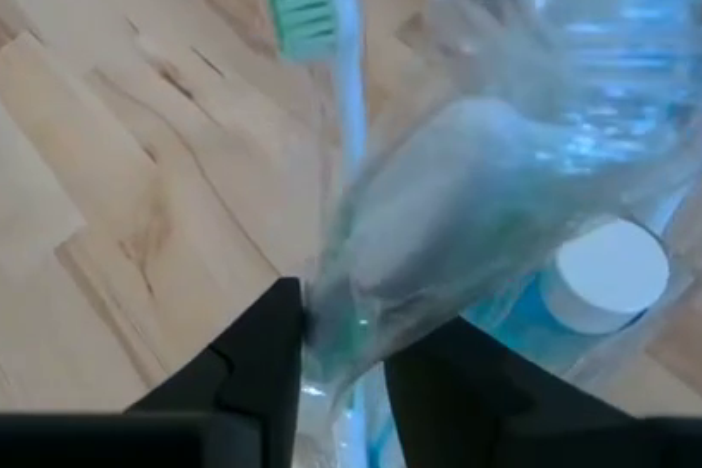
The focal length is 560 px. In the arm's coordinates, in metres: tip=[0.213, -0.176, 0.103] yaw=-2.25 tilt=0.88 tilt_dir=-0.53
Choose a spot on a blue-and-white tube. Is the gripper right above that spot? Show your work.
Blue-and-white tube: pixel (606, 281)
Going straight down, the gripper lands at: (341, 299)
Gap right in the picture ≈ 0.057 m
Gap up in the picture ≈ 0.007 m
Picture right, in the arm's axes = (cos(yaw), sin(yaw)) = (cos(-2.25), sin(-2.25)) = (-0.628, -0.778)
Picture up, in the arm's axes = (-sin(yaw), cos(yaw)) = (0.778, -0.628)
Move = gap right × picture right + gap up × picture up = 0.057 × (-0.628, -0.778) + 0.007 × (0.778, -0.628) = (-0.030, -0.049) m
Target = tip + move = (0.213, -0.176) + (-0.030, -0.049) = (0.183, -0.225) m
Length of the move = √((-0.030)² + (-0.049)²) = 0.057 m
Lined up (within 0.02 m)? 0.057 ≥ 0.02, so no
